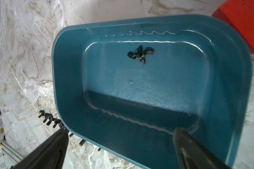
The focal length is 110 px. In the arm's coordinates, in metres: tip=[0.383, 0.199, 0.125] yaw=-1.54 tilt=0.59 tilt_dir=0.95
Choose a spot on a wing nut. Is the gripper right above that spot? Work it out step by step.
Wing nut: pixel (140, 54)
Where the gripper would land: (151, 96)
Offset right in the picture ≈ -0.019 m
Offset up in the picture ≈ 0.064 m
Picture right, in the arm's axes = (cos(yaw), sin(yaw)) = (cos(-1.54), sin(-1.54)) = (0.031, -1.000)
Picture up, in the arm's axes = (-sin(yaw), cos(yaw)) = (1.000, 0.031)
Move = offset right × picture right + offset up × picture up = -0.019 × (0.031, -1.000) + 0.064 × (1.000, 0.031) = (0.063, 0.021) m
New position = tip + move = (0.383, 0.199) + (0.063, 0.021) = (0.446, 0.220) m
Length of the move = √(0.063² + 0.021²) = 0.066 m
Lined up (within 0.02 m)? 0.066 ≥ 0.02, so no
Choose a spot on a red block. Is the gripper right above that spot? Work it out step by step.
Red block: pixel (249, 17)
Where the gripper would land: (151, 96)
Offset right in the picture ≈ 0.095 m
Offset up in the picture ≈ 0.096 m
Picture right, in the arm's axes = (cos(yaw), sin(yaw)) = (cos(-1.54), sin(-1.54)) = (0.031, -1.000)
Picture up, in the arm's axes = (-sin(yaw), cos(yaw)) = (1.000, 0.031)
Move = offset right × picture right + offset up × picture up = 0.095 × (0.031, -1.000) + 0.096 × (1.000, 0.031) = (0.099, -0.092) m
New position = tip + move = (0.383, 0.199) + (0.099, -0.092) = (0.482, 0.107) m
Length of the move = √(0.099² + (-0.092)²) = 0.135 m
Lined up (within 0.02 m)? 0.135 ≥ 0.02, so no
